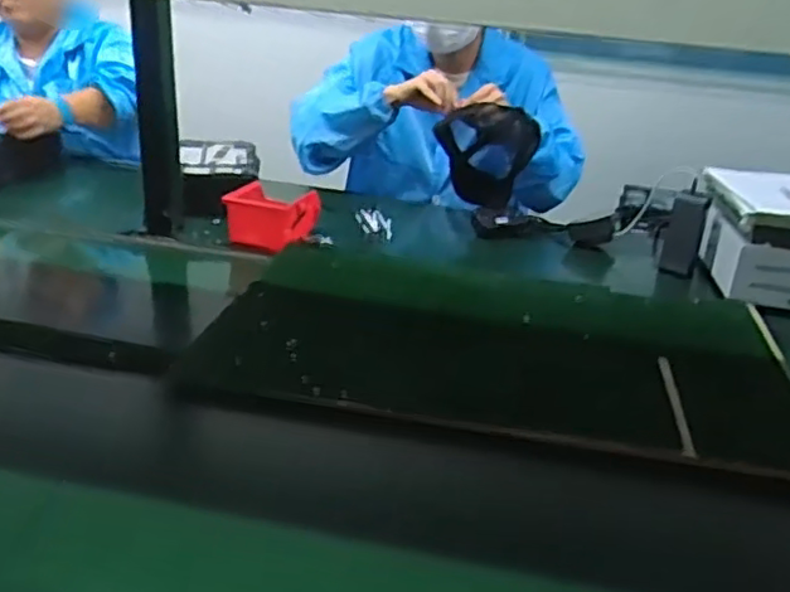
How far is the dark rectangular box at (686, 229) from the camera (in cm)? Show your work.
Edges: (692, 192), (673, 274)
Physical size ≈ 13.8 cm
Size in pixels = √((692 − 673)² + (274 − 192)²) = 84 px
Focal length ≈ 740 px
Distance = focal length × physical size ÷ size in pixels = 740 × 13.8 ÷ 84 = 121.6 cm
